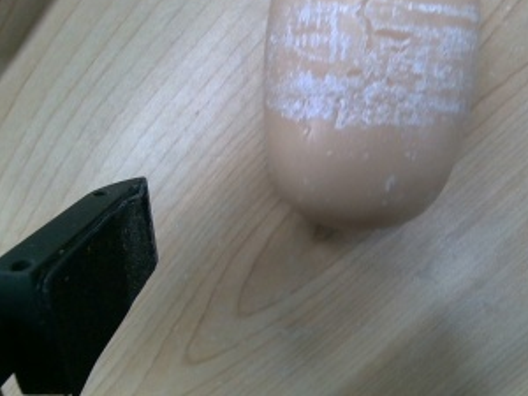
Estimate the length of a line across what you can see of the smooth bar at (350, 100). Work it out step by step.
Real span ≈ 5.5 cm
Endpoints: (264, 100), (472, 100)
Span in pixels = 472 - 264 = 208 px
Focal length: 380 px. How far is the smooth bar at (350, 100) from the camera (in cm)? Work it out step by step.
Distance from the camera = focal length · real span / span in pixels = 380 · 5.5 / 208 = 10.0 cm
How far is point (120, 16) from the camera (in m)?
0.121
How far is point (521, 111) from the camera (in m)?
0.122
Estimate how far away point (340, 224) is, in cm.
10.9
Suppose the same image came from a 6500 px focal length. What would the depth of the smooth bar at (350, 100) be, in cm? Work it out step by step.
Distance from the camera = focal length · real span / span in pixels = 6500 · 5.5 / 208 = 171.9 cm
